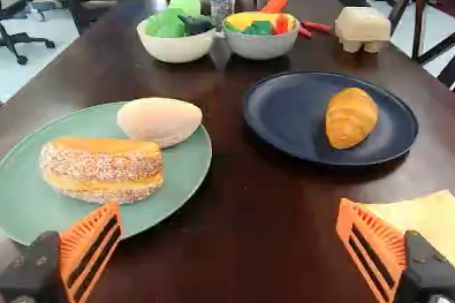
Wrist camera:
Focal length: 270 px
open gripper how much for the croissant seen at 350,122? Answer in inches. 3in.
Distance of the navy plate seen at 283,107 from the lens? Answer in inches. 17in.
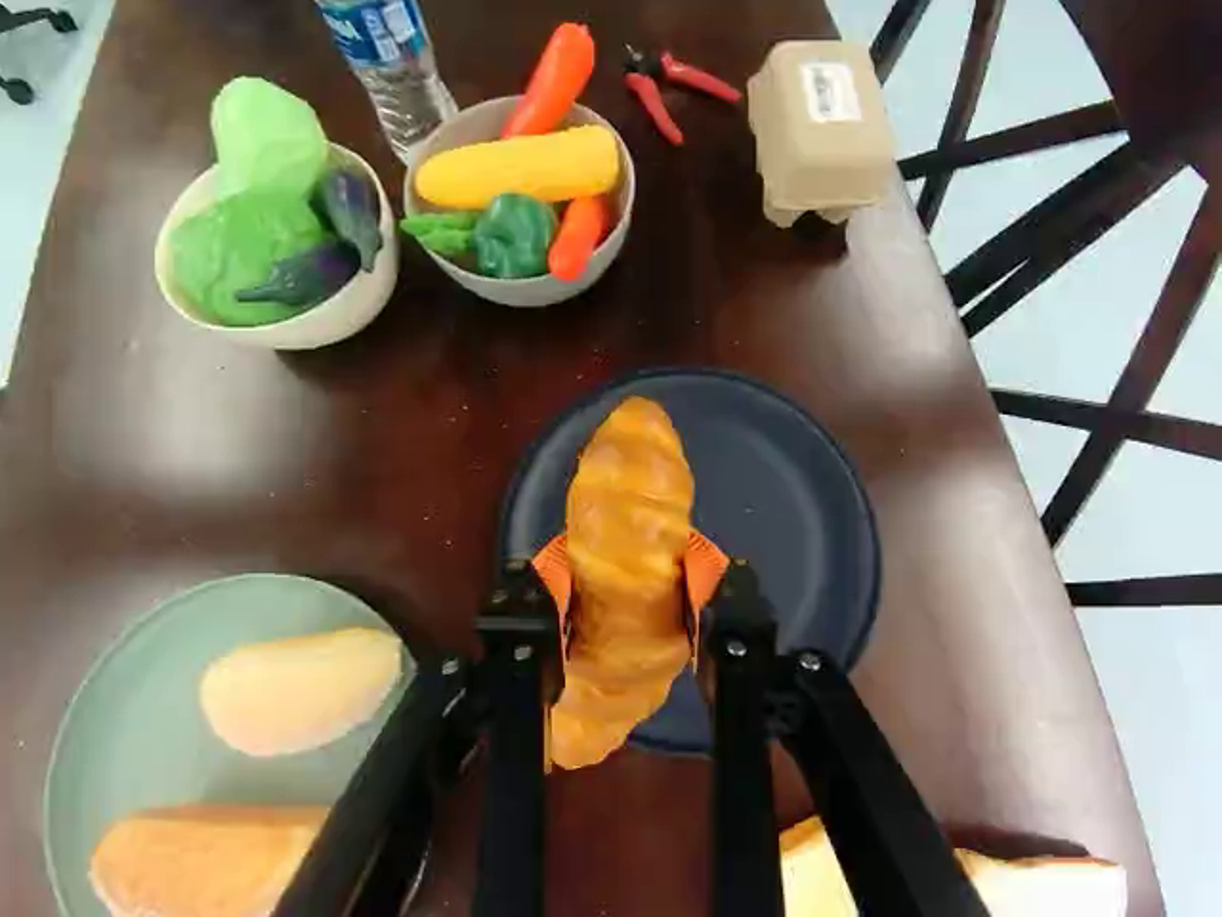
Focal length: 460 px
Distance of the dark plate seen at 783,505 from the lens? Answer in inches. 13in.
